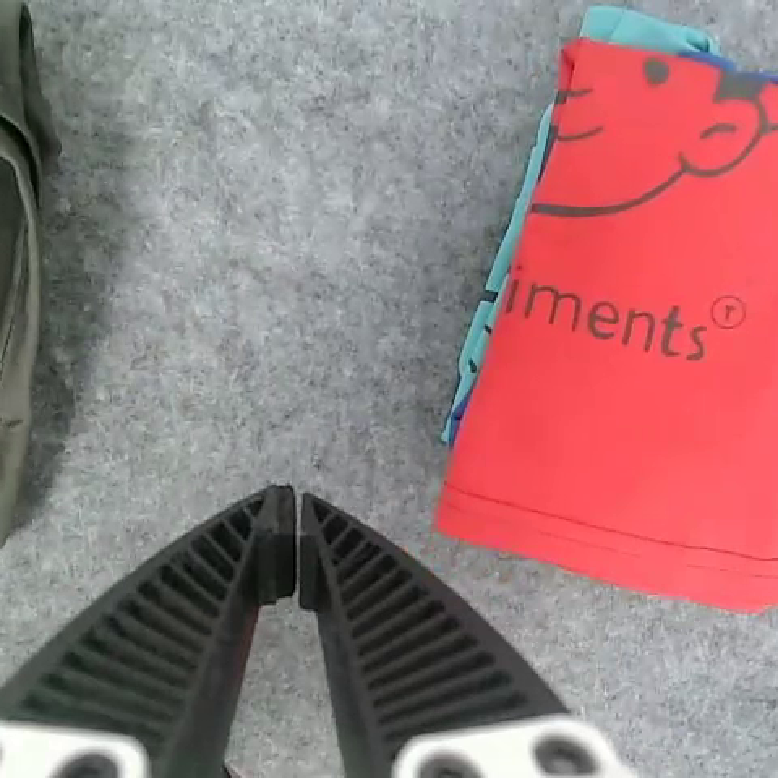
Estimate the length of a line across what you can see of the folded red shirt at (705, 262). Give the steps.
Physical size ≈ 17.4 cm
Edge pixels: (628, 588), (751, 72)
Size in the image = sqrt((751 - 628)^2 + (588 - 72)^2) = 530 px
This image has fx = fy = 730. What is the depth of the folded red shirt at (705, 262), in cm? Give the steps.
Distance = focal length * physical size / size in the image = 730 * 17.4 / 530 = 24.0 cm
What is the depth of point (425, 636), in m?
0.096
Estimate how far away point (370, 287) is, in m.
0.282
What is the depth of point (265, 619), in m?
0.282
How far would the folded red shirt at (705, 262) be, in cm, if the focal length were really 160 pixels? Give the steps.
Distance = focal length * physical size / size in the image = 160 * 17.4 / 530 = 5.3 cm
